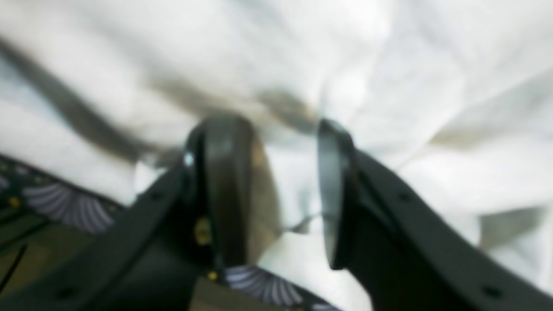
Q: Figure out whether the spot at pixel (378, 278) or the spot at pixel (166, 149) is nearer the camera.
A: The spot at pixel (378, 278).
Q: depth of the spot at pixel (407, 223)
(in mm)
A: 71 mm.
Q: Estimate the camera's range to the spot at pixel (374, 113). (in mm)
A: 106 mm.
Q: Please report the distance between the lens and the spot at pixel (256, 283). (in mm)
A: 135 mm.
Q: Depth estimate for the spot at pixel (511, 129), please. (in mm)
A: 107 mm.
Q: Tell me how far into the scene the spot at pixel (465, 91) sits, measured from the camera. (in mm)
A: 103 mm.
